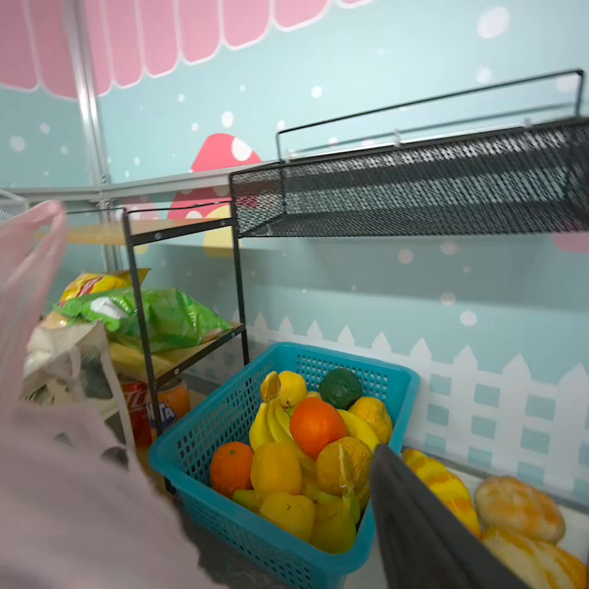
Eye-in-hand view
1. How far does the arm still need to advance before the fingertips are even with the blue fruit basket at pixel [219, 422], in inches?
roughly 11.6in
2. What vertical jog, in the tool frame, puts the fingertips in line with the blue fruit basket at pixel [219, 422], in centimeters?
down 31.4cm
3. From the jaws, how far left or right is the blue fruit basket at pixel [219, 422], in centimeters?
left 4.0cm
